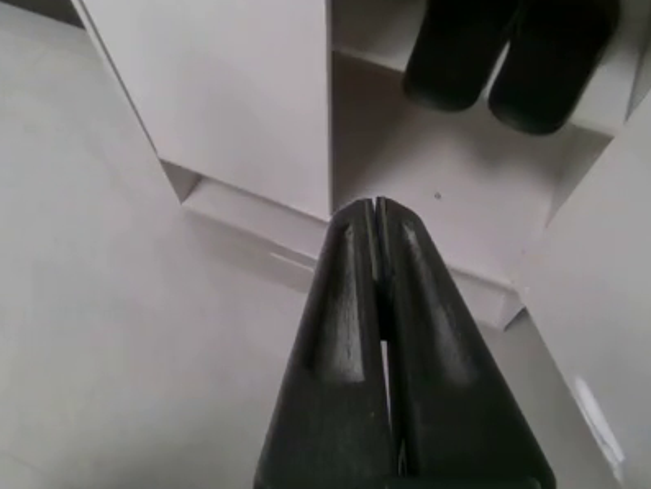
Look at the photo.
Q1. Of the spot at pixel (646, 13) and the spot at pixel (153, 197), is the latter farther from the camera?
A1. yes

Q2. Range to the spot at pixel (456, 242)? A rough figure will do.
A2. I'd estimate 72 cm.

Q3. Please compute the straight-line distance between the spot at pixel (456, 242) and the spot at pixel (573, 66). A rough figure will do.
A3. Looks like 29 cm.

